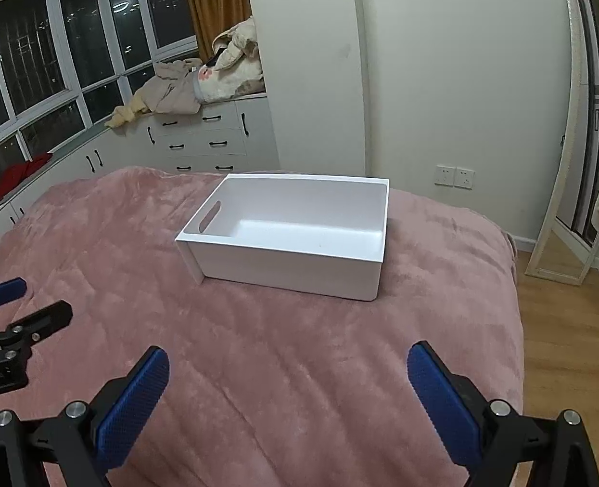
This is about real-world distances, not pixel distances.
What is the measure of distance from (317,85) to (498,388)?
3.448 ft

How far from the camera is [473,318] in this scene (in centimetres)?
32.4

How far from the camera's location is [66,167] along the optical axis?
1452 millimetres

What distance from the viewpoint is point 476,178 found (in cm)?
109.5

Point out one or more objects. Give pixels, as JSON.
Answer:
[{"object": "leaning mirror", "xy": [587, 132]}]

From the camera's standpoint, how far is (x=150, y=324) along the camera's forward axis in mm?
416

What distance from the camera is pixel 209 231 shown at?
48.7cm

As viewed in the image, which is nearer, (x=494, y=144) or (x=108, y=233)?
(x=108, y=233)

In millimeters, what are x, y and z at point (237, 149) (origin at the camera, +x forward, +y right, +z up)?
(1672, -364, 561)

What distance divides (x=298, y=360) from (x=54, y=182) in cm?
195.1

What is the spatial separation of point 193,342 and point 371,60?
43.18 inches

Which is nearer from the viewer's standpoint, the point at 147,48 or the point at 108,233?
the point at 108,233

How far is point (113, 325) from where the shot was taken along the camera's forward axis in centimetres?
41.6

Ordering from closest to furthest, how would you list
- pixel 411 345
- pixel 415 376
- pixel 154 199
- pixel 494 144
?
pixel 415 376
pixel 411 345
pixel 154 199
pixel 494 144

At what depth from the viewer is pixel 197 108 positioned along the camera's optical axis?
151.3 cm

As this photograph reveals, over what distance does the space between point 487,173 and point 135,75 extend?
9.680 feet

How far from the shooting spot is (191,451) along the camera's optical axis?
0.257 metres

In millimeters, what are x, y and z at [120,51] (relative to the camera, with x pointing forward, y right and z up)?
(2026, -1710, 1911)
